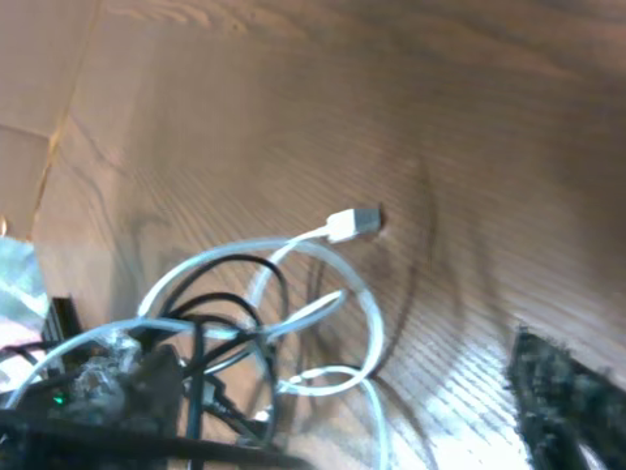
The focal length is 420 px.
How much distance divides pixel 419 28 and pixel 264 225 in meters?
0.150

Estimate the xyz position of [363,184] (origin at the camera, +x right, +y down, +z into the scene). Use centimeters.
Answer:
(2.7, -2.7, 22.5)

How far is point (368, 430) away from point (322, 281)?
0.079 metres

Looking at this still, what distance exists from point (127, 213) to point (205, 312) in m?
0.219

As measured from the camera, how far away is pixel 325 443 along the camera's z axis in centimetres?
21.5

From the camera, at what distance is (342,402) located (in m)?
0.211

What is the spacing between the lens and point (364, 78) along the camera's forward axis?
0.237 metres

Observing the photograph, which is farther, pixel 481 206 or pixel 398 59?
pixel 398 59

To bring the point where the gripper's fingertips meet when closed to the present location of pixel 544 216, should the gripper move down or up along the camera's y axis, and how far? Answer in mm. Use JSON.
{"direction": "up", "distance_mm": 42}

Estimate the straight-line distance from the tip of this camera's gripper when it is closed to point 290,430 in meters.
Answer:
0.159

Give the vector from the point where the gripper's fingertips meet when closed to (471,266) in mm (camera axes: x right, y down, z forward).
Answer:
(61, -21, 78)

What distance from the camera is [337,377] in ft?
0.709

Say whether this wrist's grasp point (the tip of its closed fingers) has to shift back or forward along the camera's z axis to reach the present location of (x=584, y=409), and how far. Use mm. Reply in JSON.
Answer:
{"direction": "back", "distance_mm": 29}

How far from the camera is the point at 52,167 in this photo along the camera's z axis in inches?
31.91

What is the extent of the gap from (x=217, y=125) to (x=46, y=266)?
1.714ft

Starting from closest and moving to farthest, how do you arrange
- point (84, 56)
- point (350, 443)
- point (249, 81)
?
point (350, 443) < point (249, 81) < point (84, 56)

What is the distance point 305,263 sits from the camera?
0.248 meters

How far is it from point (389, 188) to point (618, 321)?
0.113 meters

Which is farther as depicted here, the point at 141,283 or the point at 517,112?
the point at 141,283

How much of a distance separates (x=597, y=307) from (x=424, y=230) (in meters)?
0.076

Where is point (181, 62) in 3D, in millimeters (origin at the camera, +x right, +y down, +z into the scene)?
(-133, -176, 437)

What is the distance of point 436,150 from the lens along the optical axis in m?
0.195

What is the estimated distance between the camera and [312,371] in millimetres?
230

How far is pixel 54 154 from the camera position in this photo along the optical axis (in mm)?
823

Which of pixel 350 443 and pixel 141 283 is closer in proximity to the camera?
pixel 350 443

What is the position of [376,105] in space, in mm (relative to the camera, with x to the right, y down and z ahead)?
(34, -70, 227)

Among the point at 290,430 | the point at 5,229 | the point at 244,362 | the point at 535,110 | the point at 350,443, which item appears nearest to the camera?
the point at 535,110
